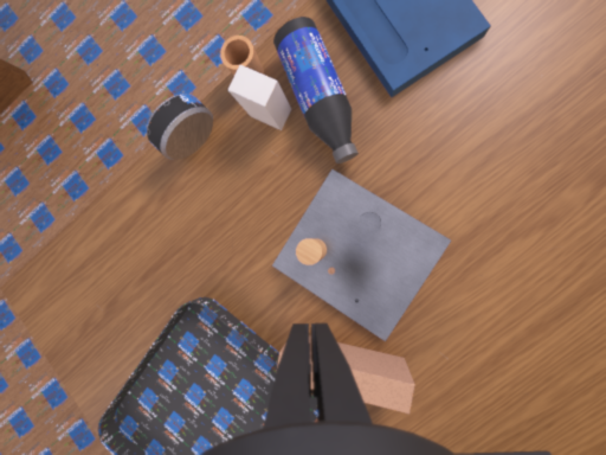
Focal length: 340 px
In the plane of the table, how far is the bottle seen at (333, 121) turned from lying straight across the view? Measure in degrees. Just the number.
68
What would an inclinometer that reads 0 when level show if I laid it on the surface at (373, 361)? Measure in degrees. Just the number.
90
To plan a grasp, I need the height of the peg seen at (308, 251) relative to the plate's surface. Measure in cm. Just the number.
6.2
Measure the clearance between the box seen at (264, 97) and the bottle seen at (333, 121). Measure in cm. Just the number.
1.2
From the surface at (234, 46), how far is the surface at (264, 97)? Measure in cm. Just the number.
10.8
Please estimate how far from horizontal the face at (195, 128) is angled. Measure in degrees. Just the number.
90
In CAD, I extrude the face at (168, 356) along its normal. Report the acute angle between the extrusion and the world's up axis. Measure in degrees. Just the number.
0
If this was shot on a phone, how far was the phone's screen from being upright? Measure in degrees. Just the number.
81
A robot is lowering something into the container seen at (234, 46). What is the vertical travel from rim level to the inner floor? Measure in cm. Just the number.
5.6
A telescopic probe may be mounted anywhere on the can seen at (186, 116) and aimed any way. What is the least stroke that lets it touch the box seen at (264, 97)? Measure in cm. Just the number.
4.3
